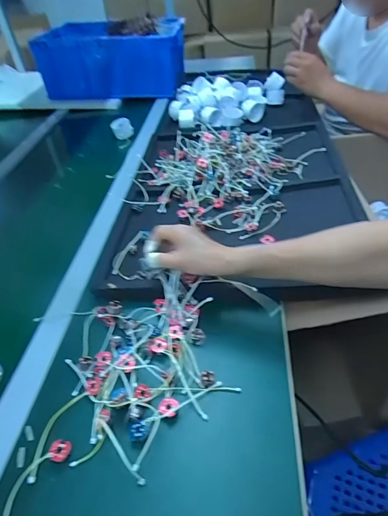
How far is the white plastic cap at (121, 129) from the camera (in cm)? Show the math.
Opposite edges: (117, 118), (127, 139)
Physical span ≈ 6.6 cm
Span in pixels = √((127 - 117)² + (139 - 118)²) = 23 px
Focal length ≈ 350 px
Depth = focal length × physical span / span in pixels = 350 × 6.6 / 23 = 100.4 cm
